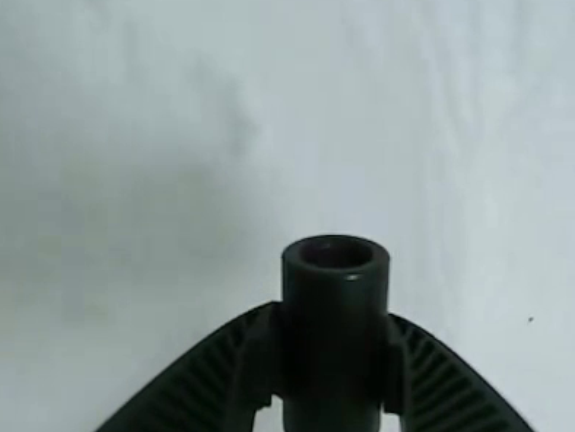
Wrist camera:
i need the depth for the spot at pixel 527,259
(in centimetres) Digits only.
16.7
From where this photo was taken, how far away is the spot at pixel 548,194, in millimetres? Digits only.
166
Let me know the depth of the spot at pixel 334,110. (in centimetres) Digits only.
16.5
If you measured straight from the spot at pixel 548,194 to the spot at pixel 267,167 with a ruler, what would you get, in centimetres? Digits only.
7.3
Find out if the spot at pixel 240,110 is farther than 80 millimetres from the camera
yes
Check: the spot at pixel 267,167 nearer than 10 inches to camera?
yes
